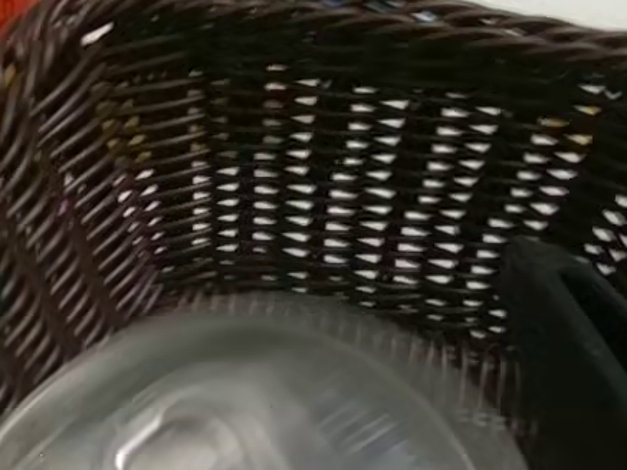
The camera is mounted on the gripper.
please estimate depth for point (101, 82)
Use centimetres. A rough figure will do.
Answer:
25 centimetres
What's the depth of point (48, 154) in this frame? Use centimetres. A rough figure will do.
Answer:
24 centimetres
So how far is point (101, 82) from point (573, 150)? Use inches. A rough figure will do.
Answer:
5 inches
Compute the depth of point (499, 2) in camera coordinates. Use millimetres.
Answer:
441 millimetres
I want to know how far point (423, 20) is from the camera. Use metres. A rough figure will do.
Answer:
0.25 metres
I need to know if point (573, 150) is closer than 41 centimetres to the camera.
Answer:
yes
